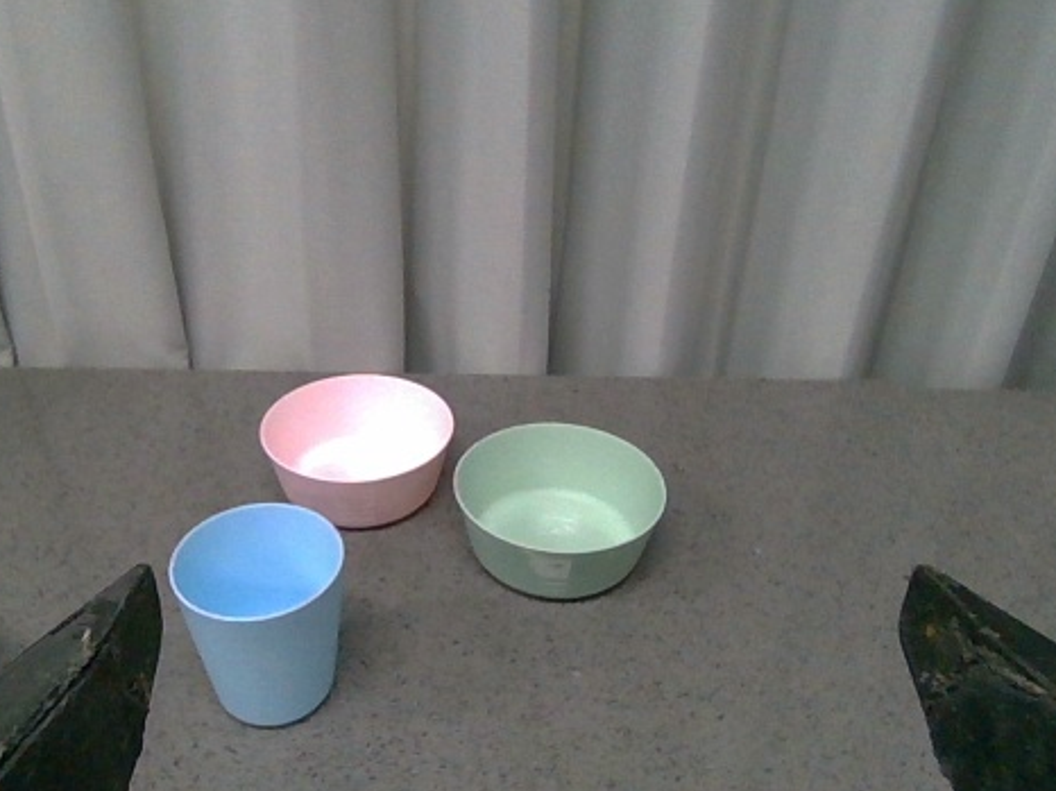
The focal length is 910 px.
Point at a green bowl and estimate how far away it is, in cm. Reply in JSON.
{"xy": [560, 502], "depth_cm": 55.5}
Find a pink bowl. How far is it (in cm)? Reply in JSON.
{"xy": [354, 445], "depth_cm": 60.8}
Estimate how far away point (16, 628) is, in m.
0.476
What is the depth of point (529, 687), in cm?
43.7
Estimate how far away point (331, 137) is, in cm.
60.8
